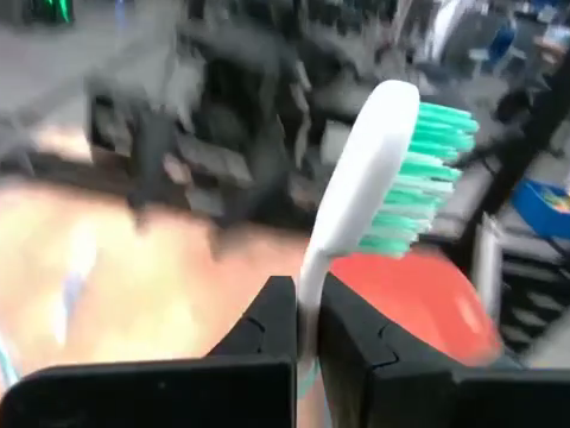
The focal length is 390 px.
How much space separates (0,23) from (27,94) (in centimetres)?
183.9

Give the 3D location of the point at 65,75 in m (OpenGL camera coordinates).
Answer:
(-1.785, 1.126, -3.049)

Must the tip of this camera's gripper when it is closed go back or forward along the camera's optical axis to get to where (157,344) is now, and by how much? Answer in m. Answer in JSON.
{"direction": "forward", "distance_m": 0.282}

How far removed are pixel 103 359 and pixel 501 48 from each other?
465.0 cm

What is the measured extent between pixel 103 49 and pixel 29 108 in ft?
5.207

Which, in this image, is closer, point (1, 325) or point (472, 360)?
point (1, 325)

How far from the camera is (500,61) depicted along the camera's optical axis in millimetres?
3986

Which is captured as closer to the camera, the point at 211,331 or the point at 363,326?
the point at 363,326

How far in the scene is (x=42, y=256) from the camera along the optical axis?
44.9cm

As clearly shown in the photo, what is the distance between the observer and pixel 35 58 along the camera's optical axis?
3.203 m

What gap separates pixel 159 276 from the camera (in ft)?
1.532

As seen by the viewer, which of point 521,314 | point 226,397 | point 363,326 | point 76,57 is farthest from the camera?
point 76,57

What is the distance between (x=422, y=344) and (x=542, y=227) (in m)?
2.850

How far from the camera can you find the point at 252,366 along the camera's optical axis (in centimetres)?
3.7

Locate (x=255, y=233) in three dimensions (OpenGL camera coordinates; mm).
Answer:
(-45, -30, -580)

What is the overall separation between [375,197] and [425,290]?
480mm

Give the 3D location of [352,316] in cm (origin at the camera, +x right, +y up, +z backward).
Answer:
(1.3, -2.1, -7.7)

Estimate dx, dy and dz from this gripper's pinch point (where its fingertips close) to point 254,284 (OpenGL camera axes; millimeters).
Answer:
(-45, -71, -383)

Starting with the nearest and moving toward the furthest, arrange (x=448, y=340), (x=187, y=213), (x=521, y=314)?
1. (x=448, y=340)
2. (x=187, y=213)
3. (x=521, y=314)

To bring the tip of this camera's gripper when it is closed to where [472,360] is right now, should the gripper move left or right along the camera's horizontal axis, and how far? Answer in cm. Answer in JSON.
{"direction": "right", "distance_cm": 19.2}

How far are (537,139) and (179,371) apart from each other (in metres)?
0.592

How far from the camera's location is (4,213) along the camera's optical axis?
0.491 m

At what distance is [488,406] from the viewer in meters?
0.037

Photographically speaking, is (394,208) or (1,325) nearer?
(394,208)

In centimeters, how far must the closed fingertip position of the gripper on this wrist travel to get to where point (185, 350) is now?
32.8

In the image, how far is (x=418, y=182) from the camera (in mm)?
84

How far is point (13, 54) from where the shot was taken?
124.79 inches
